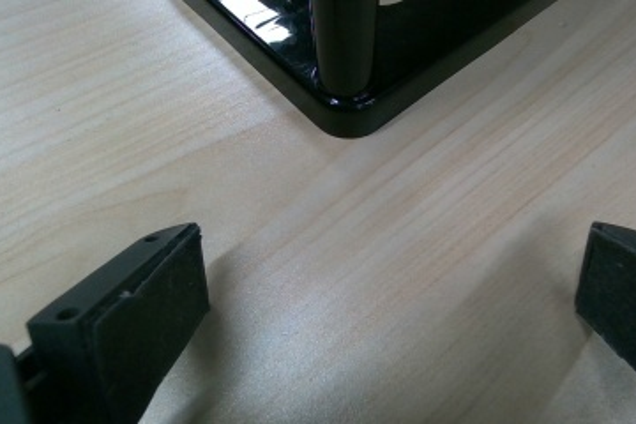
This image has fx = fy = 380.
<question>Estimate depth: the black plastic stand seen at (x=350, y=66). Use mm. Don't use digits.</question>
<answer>One hundred three millimetres.</answer>
